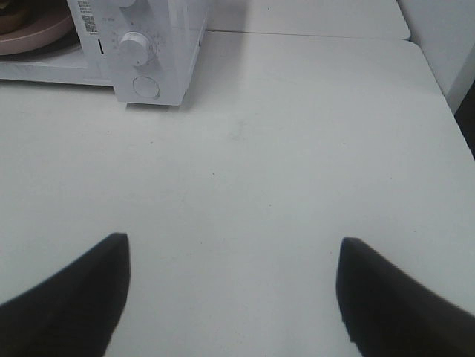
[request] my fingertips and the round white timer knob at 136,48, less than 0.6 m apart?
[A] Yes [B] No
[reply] A
